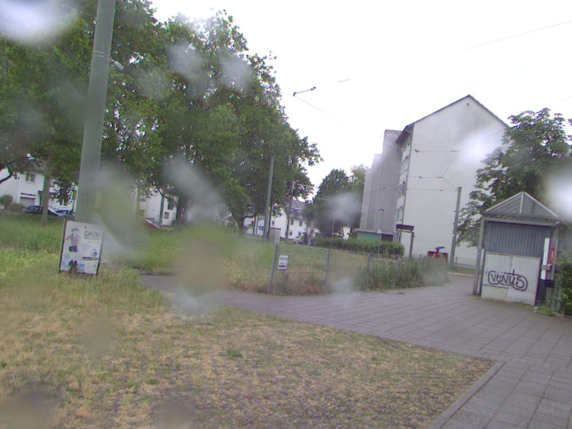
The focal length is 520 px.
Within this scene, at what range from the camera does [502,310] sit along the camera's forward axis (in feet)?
40.9

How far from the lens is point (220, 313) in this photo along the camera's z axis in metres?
8.42

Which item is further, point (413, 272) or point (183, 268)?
point (413, 272)

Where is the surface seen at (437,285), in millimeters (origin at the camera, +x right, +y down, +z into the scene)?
(6220, 2808, 20963)

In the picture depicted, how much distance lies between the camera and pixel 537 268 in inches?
585

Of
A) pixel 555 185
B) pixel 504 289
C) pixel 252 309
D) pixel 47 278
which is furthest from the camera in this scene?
pixel 555 185

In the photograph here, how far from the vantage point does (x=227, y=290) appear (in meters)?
11.7

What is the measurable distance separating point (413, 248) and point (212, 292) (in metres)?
45.4

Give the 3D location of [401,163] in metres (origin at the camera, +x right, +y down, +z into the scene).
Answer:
(14.10, -6.00, 63.35)

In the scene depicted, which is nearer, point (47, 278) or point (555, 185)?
point (47, 278)

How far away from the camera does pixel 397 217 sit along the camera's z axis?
59226 millimetres

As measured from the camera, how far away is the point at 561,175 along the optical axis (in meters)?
40.9

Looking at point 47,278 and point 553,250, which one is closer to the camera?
point 47,278

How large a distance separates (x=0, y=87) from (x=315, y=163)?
99.2 ft

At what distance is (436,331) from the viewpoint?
8.75 m

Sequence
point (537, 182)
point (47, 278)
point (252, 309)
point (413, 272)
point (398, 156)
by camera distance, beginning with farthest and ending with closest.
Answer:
point (398, 156)
point (537, 182)
point (413, 272)
point (252, 309)
point (47, 278)

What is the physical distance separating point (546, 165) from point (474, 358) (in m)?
35.5

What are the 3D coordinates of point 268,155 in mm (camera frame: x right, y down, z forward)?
(-1453, -4832, 44808)

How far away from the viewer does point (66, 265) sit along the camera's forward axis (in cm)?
920

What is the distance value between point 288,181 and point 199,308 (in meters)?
49.4

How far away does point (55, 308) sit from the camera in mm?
7325

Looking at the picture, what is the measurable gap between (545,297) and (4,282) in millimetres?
14171

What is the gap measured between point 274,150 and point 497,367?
37528mm
